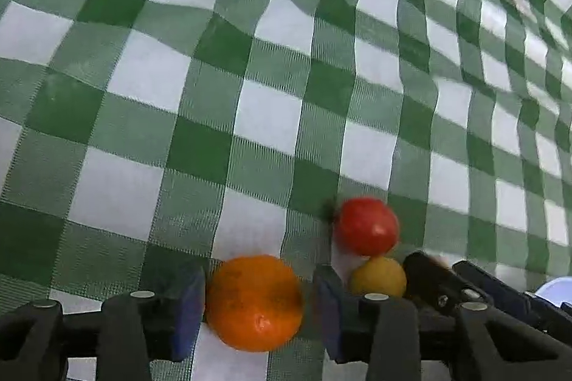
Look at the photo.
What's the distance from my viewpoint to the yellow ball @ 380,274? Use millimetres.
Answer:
About 201 millimetres.
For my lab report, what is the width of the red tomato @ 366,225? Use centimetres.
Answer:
About 3.2 centimetres.
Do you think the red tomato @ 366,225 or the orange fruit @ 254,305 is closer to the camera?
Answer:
The orange fruit.
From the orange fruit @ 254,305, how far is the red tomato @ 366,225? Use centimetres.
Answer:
About 7.7 centimetres.
